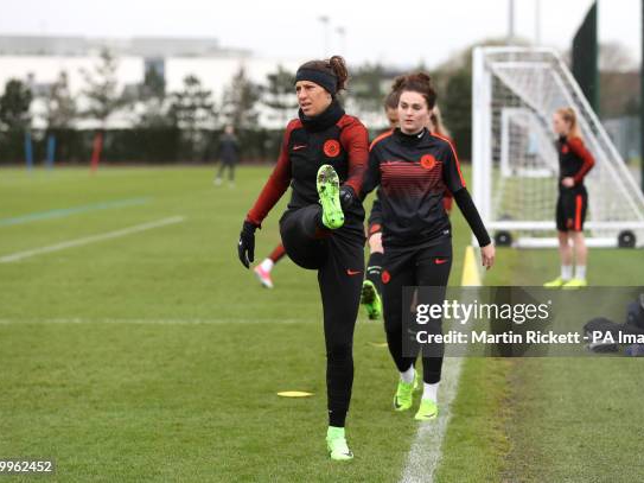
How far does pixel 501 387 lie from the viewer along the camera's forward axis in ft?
27.9

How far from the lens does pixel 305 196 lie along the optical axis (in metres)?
6.59

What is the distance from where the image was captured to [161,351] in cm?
1001

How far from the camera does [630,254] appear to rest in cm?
1795

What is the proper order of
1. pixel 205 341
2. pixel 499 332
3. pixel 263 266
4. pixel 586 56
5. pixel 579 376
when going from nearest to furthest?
pixel 499 332
pixel 579 376
pixel 205 341
pixel 263 266
pixel 586 56

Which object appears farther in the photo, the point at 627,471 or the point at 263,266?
the point at 263,266

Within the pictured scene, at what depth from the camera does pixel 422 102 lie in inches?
289

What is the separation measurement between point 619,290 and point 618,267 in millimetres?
9705

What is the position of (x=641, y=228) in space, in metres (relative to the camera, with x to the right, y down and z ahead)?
(4.67, -0.19, 18.90)

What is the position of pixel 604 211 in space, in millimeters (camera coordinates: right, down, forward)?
(4350, -457, 19920)

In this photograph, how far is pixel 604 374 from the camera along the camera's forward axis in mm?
8924

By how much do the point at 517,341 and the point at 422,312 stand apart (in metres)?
0.89

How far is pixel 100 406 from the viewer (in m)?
7.93

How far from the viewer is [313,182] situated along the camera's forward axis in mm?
6560

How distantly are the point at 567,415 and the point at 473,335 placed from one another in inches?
60.4

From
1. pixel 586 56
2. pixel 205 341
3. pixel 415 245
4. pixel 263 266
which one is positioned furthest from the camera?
pixel 586 56

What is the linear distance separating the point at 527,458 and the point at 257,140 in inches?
2681

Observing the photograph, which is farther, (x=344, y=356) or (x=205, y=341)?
(x=205, y=341)

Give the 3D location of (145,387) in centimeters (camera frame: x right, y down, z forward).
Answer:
(-116, 96, 854)

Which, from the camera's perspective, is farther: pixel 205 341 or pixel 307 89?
pixel 205 341

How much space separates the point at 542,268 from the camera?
16.5 m

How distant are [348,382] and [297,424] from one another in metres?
0.85

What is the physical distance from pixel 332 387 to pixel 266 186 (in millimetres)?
1115
